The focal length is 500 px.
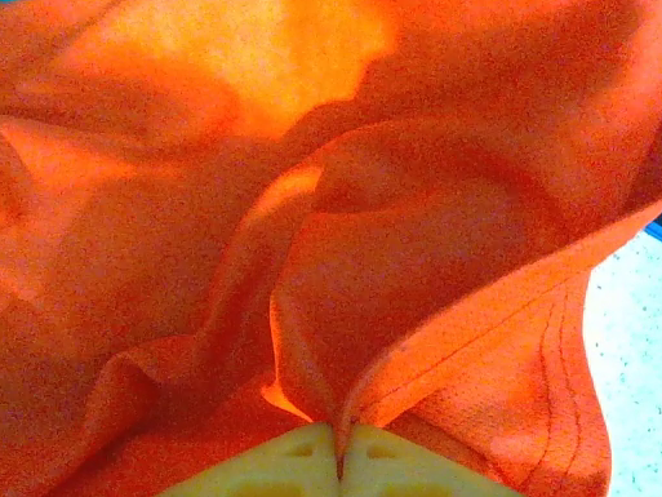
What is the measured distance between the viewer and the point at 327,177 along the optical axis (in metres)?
0.160

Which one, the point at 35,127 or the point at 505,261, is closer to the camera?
the point at 505,261

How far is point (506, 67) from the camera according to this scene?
13.6cm

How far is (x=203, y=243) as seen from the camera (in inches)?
6.92

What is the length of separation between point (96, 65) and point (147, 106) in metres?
0.018

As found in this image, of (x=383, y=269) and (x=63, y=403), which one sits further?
(x=63, y=403)

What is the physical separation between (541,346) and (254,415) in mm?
83

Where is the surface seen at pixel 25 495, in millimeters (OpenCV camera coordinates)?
(-79, 63, 125)

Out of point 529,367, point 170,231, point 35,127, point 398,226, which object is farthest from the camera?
point 170,231

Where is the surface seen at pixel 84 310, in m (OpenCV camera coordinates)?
(-0.078, 0.020, 0.158)

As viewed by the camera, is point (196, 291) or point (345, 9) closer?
point (345, 9)

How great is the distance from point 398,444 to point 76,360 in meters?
0.119

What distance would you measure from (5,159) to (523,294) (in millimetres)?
147

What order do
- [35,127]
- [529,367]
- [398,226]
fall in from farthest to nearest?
[35,127], [398,226], [529,367]

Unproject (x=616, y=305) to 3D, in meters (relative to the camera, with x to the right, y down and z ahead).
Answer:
(0.167, 0.033, 0.290)

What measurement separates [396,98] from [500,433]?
0.333 feet

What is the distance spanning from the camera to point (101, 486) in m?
0.136

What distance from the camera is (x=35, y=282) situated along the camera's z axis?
150 mm

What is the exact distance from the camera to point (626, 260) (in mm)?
301

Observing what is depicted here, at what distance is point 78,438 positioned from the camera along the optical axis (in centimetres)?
13.8

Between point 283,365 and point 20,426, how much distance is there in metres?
0.085

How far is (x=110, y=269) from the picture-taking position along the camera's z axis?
0.537 feet

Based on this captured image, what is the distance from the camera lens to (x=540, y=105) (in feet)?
0.410
